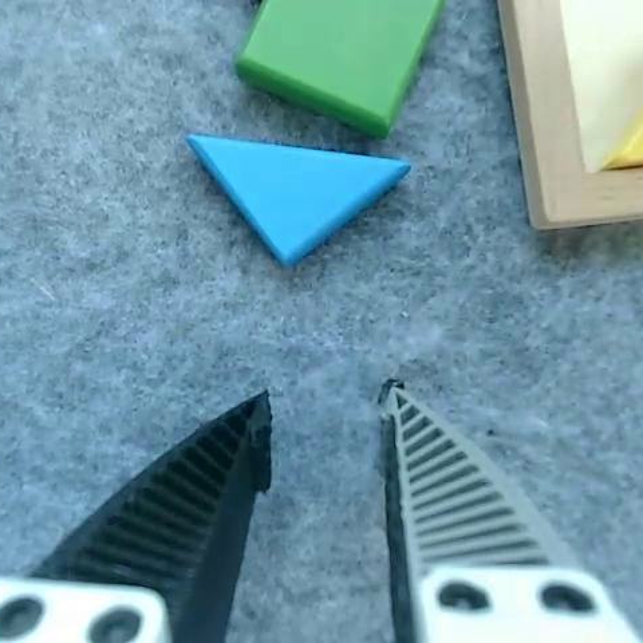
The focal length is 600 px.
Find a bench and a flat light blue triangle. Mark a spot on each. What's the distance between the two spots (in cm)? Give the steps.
Bench: at (36, 294), depth ≈ 12.8 cm
Flat light blue triangle: at (296, 186), depth ≈ 12.2 cm
Offset in the image plane ≈ 5.9 cm
Depth offset = 12.8 - 12.2 = 0.6 cm
Total distance = √(offset in the image plane² + depth offset²) = √(5.9² + 0.6²) = 5.9 cm
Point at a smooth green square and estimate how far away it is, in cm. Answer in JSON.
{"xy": [338, 47], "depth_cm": 12.2}
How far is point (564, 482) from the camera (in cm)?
12.6
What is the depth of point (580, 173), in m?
0.121
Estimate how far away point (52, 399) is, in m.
0.126
